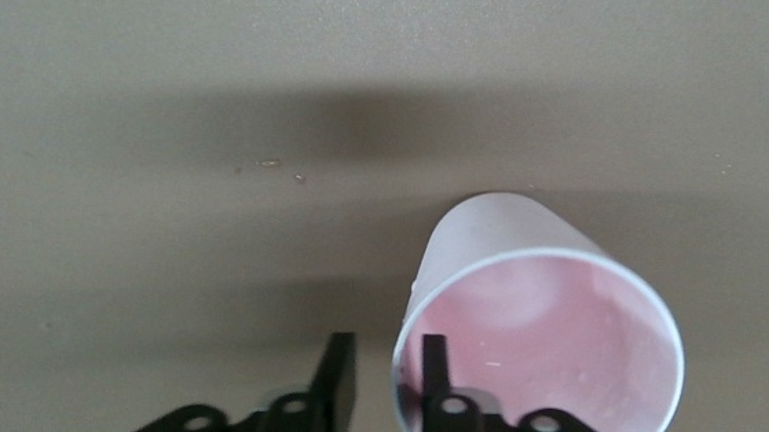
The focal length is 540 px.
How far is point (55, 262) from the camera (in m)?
0.207
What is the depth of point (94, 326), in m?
0.214
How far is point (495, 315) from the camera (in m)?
0.208
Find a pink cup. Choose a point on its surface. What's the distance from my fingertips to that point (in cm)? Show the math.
Where the fingertips would meet: at (386, 367), depth ≈ 16.4 cm
Pink cup: at (548, 324), depth ≈ 19.7 cm
Ahead = object depth - fingertip depth = 19.7 - 16.4 = 3.3 cm
Right of the fingertips ≈ 5.8 cm
Down from the fingertips ≈ -0.4 cm
Total distance = √(ahead² + right² + down²) = √(3.3² + 5.8² + (-0.4)²) = 6.7 cm
